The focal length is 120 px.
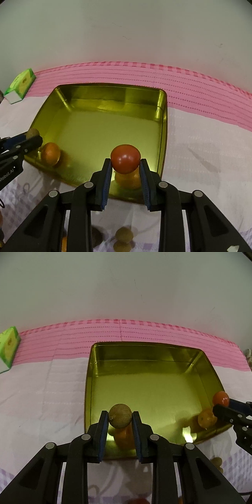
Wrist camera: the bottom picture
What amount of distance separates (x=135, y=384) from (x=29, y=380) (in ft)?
0.715

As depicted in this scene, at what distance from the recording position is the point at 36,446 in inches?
4.91

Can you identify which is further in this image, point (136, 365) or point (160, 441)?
point (136, 365)

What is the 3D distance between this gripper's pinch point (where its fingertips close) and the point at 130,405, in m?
0.062

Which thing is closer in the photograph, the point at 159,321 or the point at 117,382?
the point at 117,382

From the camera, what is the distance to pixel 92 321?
31.1 centimetres

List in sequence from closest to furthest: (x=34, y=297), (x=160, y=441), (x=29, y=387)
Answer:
1. (x=160, y=441)
2. (x=29, y=387)
3. (x=34, y=297)

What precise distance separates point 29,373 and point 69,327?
0.570 ft

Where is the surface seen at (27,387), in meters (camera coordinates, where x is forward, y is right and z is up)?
(0.180, -0.197, -0.017)

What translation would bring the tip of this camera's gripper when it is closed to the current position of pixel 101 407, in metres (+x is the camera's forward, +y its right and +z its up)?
(0.053, -0.032, -0.006)

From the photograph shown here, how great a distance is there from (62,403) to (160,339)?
0.909ft

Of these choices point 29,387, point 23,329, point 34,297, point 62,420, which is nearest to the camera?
point 62,420

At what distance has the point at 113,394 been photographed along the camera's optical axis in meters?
0.197

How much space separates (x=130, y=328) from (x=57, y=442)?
0.310 meters

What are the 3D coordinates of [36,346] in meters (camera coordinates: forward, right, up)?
(0.246, -0.238, 0.087)

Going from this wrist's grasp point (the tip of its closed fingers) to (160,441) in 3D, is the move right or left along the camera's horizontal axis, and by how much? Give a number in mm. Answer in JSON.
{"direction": "right", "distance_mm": 32}

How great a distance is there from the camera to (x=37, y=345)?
0.819ft

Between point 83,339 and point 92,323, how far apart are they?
7.7 centimetres

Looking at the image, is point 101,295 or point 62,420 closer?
point 62,420

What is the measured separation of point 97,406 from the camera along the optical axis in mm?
181

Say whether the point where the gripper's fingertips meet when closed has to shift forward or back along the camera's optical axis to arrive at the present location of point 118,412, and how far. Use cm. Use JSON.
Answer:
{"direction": "back", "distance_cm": 2.0}

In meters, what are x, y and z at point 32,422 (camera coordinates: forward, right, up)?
(0.146, -0.156, -0.073)

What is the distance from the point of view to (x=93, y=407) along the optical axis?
0.590ft

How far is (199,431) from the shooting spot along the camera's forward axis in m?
0.171

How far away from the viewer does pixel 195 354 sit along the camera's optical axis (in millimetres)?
235

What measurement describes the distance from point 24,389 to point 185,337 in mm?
445

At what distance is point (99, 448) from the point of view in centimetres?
6.8
